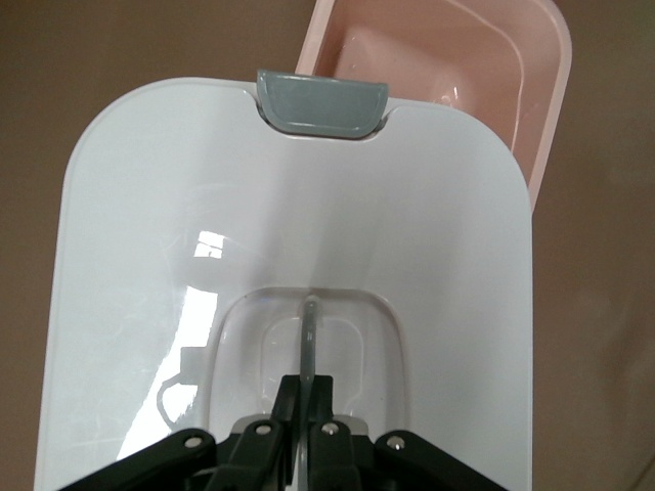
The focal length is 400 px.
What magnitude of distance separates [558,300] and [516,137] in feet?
0.813

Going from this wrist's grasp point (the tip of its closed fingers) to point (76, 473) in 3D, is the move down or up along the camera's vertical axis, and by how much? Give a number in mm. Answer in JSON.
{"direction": "down", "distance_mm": 32}

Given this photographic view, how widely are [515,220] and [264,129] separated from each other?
132mm

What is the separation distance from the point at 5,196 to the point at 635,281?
756 mm

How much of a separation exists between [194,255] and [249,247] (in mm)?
25

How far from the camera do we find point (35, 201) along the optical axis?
37.3cm

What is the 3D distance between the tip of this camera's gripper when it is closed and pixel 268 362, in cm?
2.9

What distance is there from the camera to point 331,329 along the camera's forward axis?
7.41 inches

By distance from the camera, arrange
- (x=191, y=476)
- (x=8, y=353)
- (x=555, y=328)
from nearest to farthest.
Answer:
1. (x=191, y=476)
2. (x=8, y=353)
3. (x=555, y=328)

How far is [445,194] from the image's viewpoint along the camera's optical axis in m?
0.197

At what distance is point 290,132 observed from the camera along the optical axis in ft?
0.611

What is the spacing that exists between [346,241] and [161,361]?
9.9cm

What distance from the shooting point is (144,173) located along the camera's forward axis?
6.91 inches

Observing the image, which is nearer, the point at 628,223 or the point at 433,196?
the point at 433,196

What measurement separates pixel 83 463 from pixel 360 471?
133 millimetres

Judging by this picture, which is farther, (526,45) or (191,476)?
(526,45)

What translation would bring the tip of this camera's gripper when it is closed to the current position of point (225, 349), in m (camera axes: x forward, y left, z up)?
(0.017, 0.038, 0.017)

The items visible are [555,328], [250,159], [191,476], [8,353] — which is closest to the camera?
[191,476]

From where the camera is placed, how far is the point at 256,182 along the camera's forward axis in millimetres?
184

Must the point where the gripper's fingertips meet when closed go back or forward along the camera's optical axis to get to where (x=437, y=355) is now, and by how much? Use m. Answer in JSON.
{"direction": "forward", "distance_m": 0.028}

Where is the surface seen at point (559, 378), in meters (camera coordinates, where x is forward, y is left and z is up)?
(0.528, -0.307, -0.173)

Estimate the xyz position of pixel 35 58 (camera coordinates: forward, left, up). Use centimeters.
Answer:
(37.2, 27.9, 18.1)

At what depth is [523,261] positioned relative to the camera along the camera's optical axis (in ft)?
0.654

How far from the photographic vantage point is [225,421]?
18.1cm

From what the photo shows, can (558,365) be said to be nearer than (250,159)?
No

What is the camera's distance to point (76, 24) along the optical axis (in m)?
0.378

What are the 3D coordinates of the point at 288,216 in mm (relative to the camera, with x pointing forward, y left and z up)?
(186, 20, 16)
